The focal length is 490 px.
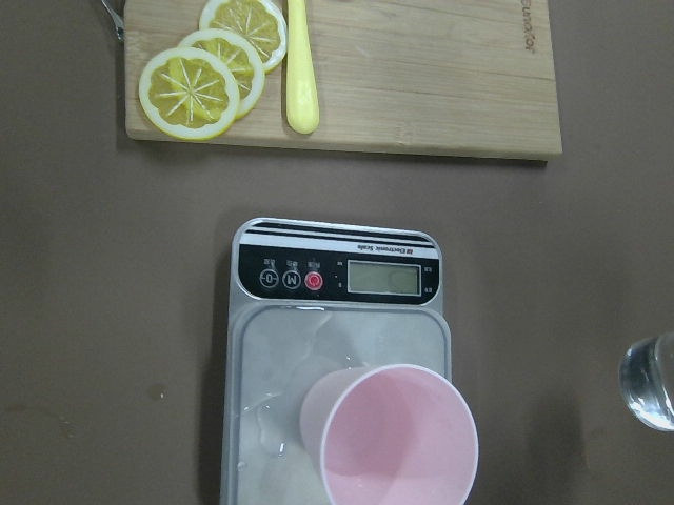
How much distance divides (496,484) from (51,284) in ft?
1.131

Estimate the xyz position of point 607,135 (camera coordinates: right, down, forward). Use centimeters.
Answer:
(25.0, -11.2, 45.3)

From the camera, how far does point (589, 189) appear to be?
0.439 meters

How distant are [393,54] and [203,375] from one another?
0.266 m

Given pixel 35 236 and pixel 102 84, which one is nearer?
pixel 35 236

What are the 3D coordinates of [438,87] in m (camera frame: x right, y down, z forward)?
(0.078, -0.129, 0.376)

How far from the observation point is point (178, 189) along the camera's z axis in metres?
0.320

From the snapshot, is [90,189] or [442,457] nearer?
[442,457]

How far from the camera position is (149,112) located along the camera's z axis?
29.7cm

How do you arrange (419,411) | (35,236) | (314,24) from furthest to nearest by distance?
1. (314,24)
2. (35,236)
3. (419,411)

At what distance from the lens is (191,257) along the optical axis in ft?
1.045

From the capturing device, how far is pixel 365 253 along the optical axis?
338 millimetres

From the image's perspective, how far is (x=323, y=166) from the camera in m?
0.356

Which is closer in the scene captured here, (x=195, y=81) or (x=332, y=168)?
(x=195, y=81)

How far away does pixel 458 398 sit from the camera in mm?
235

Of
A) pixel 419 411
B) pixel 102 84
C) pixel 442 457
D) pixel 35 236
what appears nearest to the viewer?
pixel 442 457

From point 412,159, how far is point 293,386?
19.5 cm

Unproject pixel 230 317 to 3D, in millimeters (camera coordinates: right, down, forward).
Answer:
(-66, 38, 303)

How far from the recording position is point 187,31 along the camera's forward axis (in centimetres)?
31.5

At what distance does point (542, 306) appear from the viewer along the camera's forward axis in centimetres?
40.9

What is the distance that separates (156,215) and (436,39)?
0.814ft

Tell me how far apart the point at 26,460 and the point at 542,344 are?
372 millimetres

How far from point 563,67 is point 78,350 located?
1.484ft
